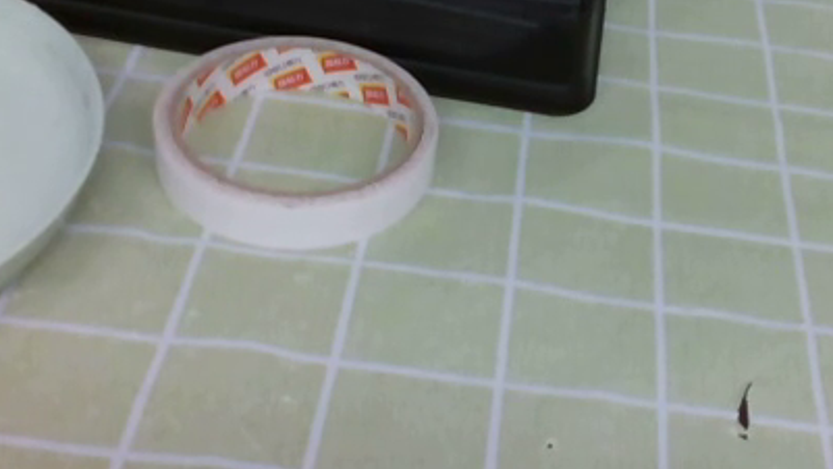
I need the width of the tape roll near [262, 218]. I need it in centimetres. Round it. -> 8 centimetres.
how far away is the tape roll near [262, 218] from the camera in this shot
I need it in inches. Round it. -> 14 inches.
